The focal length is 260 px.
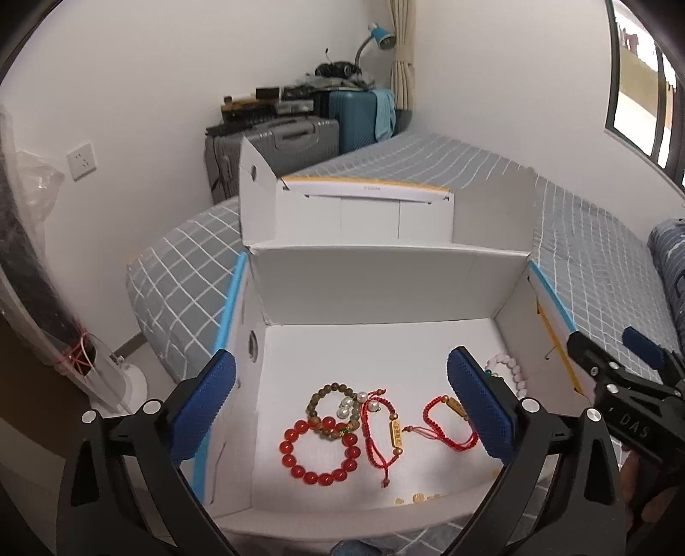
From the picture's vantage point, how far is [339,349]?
0.30 m

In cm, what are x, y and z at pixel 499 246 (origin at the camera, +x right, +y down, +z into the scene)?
(23.3, -5.0, 33.5)

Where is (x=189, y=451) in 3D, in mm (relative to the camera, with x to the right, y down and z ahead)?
(-49, 55, 62)

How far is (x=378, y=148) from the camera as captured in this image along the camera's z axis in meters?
0.93

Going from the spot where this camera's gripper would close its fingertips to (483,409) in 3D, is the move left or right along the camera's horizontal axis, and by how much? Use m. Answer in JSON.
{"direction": "right", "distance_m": 0.049}

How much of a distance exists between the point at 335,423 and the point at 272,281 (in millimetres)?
158

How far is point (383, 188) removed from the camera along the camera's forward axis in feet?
1.51

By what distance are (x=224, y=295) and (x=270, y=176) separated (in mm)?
192

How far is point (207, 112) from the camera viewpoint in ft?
2.20

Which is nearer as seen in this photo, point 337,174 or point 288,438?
point 288,438

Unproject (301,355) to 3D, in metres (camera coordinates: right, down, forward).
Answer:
(-0.045, 0.086, 0.293)

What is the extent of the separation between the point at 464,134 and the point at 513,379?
3.883 ft

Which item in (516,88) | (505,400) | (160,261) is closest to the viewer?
(505,400)

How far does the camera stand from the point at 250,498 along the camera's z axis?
0.546 ft

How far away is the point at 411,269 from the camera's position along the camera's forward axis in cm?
27.1

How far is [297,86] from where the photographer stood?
822mm

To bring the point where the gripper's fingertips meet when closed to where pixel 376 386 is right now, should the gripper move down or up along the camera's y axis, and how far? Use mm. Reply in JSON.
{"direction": "down", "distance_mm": 80}

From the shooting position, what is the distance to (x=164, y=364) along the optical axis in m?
0.33

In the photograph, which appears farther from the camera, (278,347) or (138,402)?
(138,402)

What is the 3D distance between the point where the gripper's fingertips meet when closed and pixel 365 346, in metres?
0.18

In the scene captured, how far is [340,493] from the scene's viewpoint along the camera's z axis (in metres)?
0.18

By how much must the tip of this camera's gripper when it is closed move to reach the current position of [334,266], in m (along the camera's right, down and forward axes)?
(-0.007, -0.049, 0.130)

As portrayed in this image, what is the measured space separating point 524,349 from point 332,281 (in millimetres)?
259

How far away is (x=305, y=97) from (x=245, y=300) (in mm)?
923

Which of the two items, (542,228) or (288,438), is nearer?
(288,438)

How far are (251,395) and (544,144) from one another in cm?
134.9

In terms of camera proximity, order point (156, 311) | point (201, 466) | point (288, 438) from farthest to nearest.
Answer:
1. point (156, 311)
2. point (288, 438)
3. point (201, 466)
